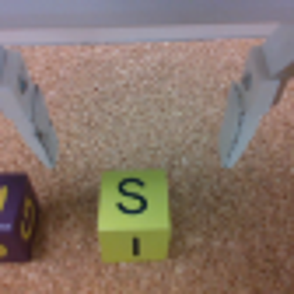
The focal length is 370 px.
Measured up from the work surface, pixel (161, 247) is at 1.6 cm.
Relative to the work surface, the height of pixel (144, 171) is 3.5 cm.
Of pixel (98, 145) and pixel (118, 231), pixel (98, 145) is lower.
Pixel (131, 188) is 3.5 cm above the work surface.
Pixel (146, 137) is 0.0 cm above the work surface.
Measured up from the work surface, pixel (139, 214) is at 3.5 cm.
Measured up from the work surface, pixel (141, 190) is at 3.5 cm.
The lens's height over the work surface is 19.0 cm.
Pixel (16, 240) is 2.5 cm above the work surface.
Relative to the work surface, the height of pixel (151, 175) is 3.5 cm.
